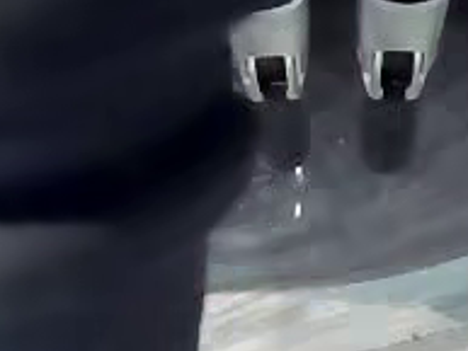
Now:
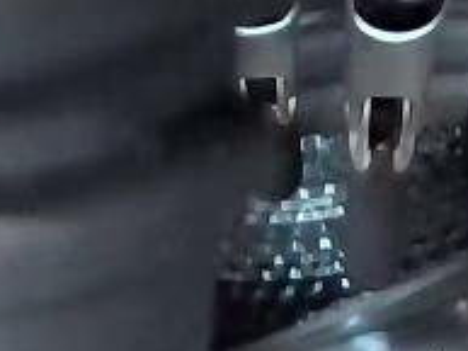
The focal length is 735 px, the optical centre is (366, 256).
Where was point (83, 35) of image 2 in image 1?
on the gripper
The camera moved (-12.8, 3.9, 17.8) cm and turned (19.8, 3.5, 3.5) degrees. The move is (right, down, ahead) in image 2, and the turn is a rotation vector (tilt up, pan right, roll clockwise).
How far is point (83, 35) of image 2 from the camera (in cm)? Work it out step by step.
Same point in image 1: it moves with the camera, so can't triangulate
Estimated depth ~ 4.9 cm
